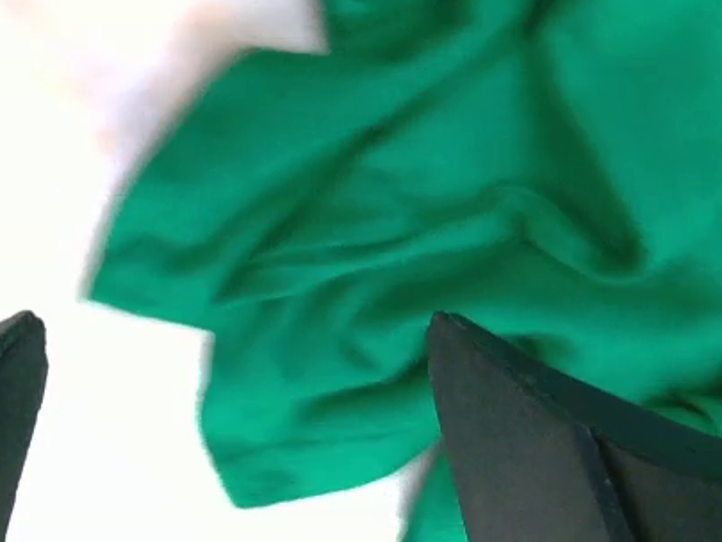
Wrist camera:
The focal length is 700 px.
Query: Which direction, left or right, aligns the end effector with the green cloth seen at (x=557, y=134)?
A) right B) left
Result: A)
Query: How far past the fingertips, in the pointing direction, is the green cloth seen at (x=557, y=134)?
A) 23 mm B) 49 mm C) 218 mm D) 103 mm
Result: B)
